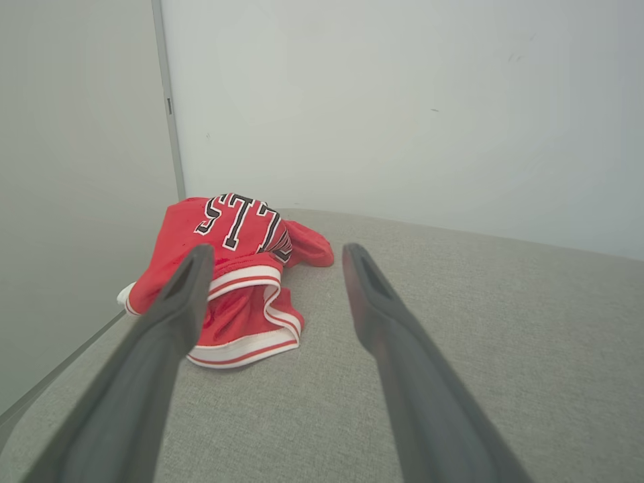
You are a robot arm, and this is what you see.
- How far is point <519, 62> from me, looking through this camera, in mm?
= 558
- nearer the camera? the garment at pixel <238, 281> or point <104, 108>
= garment at pixel <238, 281>
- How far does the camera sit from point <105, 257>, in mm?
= 683
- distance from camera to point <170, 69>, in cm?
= 74
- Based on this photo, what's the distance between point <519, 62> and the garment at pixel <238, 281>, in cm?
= 59
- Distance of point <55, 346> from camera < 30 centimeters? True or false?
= False.
